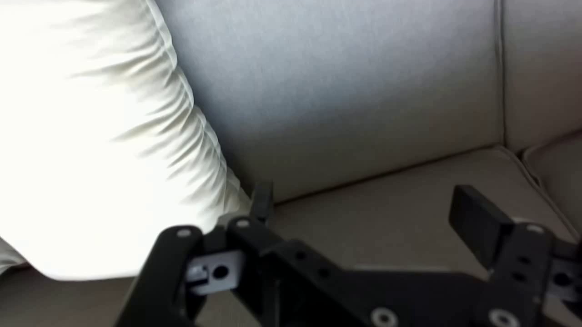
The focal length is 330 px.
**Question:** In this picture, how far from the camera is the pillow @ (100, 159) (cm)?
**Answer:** It's about 28.5 cm away.

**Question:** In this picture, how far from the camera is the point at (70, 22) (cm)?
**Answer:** It's about 22.6 cm away.

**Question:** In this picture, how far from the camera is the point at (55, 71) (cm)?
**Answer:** It's about 24.2 cm away.

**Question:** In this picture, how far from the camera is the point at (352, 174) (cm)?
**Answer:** It's about 45.2 cm away.

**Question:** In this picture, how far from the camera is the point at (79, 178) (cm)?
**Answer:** It's about 29.2 cm away.

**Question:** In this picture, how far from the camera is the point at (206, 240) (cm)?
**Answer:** It's about 11.4 cm away.

